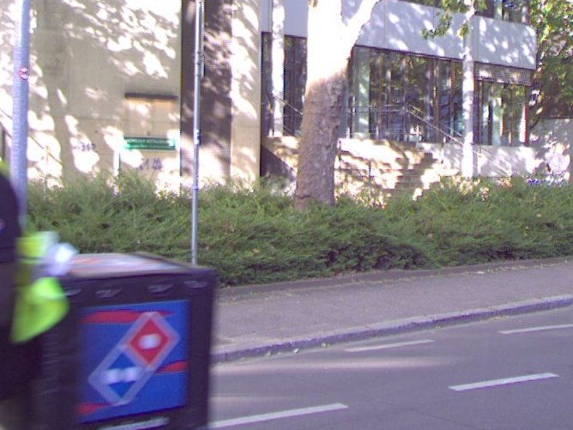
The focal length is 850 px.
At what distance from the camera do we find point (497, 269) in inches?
487

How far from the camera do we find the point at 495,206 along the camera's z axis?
574 inches

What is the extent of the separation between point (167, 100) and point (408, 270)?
8530mm

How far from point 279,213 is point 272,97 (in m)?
10.3

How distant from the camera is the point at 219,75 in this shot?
1913cm

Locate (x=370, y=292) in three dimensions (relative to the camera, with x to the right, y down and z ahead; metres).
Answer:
(1.02, 0.88, 10.15)

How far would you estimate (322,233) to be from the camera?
35.5ft

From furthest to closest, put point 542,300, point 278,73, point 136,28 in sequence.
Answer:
1. point 278,73
2. point 136,28
3. point 542,300

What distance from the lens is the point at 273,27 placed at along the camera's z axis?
21.3 meters

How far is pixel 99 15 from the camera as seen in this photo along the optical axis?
1728 centimetres

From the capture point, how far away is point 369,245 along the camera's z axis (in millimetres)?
11265

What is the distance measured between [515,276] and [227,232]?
4136 mm

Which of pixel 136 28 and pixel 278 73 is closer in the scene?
pixel 136 28

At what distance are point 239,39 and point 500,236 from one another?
348 inches

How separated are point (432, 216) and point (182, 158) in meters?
7.16

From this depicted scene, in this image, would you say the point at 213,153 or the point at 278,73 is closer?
the point at 213,153

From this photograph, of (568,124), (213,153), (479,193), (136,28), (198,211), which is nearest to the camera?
(198,211)

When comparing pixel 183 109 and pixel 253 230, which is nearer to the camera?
pixel 253 230

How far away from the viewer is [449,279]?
11.4m

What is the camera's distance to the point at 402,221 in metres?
11.8

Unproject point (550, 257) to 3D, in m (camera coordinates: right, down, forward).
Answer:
(4.26, 0.66, 13.60)

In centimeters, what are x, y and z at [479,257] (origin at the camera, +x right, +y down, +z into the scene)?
(292, 60, 1273)

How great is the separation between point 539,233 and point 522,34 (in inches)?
854
